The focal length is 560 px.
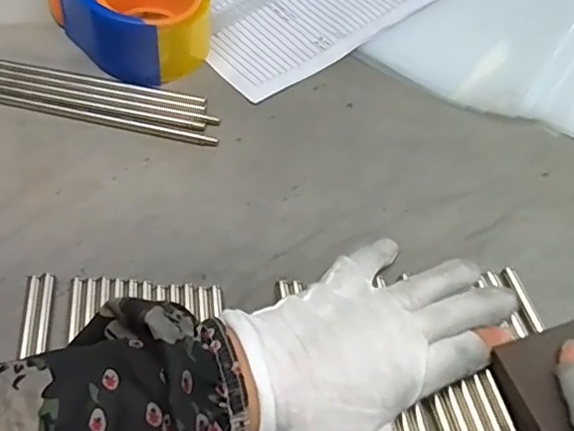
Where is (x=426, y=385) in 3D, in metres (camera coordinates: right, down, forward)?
(0.064, 0.080, 0.278)

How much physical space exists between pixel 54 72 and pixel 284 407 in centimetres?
31.0

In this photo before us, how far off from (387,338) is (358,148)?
0.15 metres

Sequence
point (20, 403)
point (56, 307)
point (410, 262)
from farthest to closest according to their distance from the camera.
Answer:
point (410, 262)
point (56, 307)
point (20, 403)

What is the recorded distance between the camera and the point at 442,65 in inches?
17.52

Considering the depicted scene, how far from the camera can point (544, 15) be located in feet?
1.58

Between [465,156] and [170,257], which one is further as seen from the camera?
[465,156]

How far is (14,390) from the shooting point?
0.21m

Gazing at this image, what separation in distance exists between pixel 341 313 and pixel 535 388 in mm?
95

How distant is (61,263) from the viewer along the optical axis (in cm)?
32.5

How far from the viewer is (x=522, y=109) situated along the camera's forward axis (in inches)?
16.67

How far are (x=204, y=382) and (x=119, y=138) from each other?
0.693ft

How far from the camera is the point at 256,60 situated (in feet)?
1.45

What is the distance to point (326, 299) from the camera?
0.29 m

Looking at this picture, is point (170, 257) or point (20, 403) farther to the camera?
point (170, 257)

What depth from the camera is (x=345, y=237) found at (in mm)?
353

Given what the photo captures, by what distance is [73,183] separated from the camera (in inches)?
14.27

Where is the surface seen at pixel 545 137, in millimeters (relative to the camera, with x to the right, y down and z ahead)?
(180, -56, 412)

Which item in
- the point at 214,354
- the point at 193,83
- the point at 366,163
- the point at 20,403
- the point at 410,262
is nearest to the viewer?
the point at 20,403

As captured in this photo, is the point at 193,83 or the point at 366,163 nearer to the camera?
the point at 366,163

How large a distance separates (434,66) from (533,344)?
23.4cm

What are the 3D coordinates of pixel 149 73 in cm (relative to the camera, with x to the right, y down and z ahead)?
(-10.4, -10.7, 40.5)

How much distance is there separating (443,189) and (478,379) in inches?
4.93
